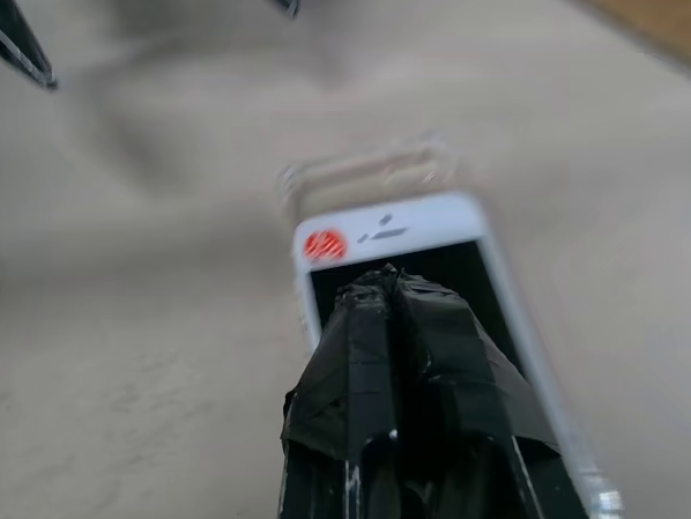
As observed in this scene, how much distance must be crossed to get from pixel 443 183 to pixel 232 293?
0.075 meters

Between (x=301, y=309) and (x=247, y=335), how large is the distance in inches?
0.67

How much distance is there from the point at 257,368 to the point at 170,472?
3.4 centimetres

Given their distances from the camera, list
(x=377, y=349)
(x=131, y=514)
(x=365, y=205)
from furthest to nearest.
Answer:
(x=365, y=205)
(x=131, y=514)
(x=377, y=349)

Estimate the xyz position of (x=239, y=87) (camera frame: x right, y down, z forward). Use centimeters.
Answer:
(-3.8, -6.2, 16.3)

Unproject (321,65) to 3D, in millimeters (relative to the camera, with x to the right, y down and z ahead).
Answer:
(-9, -71, 166)

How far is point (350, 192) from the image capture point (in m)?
0.147

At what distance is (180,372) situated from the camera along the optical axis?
0.127m

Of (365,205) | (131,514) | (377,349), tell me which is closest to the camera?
(377,349)

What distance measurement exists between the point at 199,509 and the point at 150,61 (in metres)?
0.151

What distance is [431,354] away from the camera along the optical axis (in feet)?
0.209

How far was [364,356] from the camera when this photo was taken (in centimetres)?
6.6

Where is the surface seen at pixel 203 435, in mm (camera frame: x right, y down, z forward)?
(-38, 47, 121)

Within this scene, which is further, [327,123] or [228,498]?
[327,123]

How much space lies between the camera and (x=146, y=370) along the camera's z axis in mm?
127

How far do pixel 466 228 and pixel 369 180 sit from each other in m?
0.034

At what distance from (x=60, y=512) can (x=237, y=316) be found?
6.5 cm

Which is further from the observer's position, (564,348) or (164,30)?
(164,30)

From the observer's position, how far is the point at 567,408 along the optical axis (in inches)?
4.73

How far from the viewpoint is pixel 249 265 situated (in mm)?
139

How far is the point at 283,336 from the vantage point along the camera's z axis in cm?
13.1

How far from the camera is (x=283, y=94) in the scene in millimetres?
162
